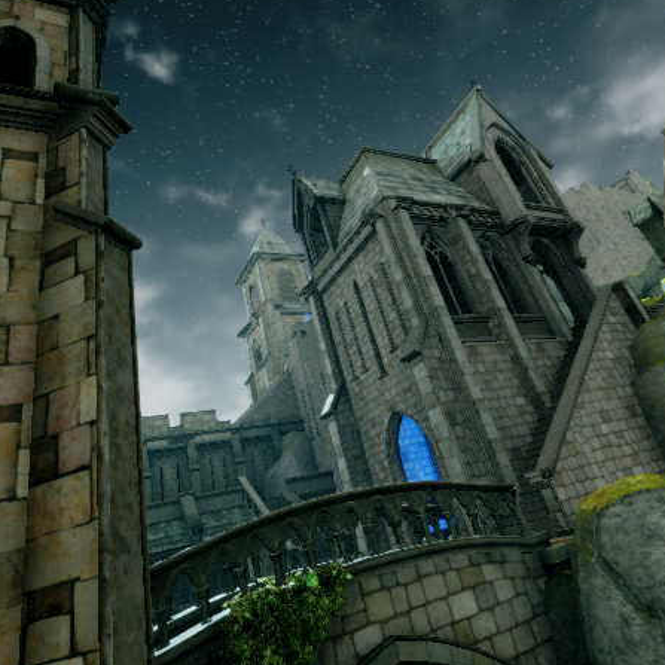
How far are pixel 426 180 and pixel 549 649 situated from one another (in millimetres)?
19302

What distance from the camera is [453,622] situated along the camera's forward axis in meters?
9.85

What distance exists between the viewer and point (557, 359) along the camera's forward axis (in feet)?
64.9

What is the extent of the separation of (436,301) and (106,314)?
13.8 meters

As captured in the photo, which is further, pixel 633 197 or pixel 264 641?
pixel 633 197

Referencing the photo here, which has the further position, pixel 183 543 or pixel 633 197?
pixel 633 197

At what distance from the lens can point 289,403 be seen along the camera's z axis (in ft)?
114

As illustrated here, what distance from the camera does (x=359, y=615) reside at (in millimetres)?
9065

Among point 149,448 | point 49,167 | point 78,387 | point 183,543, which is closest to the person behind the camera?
point 78,387

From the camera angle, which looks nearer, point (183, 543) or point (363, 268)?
point (363, 268)

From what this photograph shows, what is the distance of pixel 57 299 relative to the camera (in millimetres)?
5388

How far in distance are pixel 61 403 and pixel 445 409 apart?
507 inches

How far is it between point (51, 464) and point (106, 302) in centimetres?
172

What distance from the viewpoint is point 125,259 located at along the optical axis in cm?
585

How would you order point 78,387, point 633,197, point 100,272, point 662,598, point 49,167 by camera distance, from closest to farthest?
point 78,387
point 100,272
point 49,167
point 662,598
point 633,197

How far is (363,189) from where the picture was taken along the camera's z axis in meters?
22.5

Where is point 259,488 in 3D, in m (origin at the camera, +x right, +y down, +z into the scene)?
(-4.69, 9.58, 31.17)

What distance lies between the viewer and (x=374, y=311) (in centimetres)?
2066

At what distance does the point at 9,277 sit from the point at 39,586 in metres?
3.32

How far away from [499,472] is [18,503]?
1358cm

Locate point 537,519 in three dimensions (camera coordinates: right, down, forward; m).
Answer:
(5.34, 4.79, 13.53)

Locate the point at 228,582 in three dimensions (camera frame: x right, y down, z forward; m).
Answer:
(-2.37, 5.48, 11.28)

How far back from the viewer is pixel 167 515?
82.5 ft
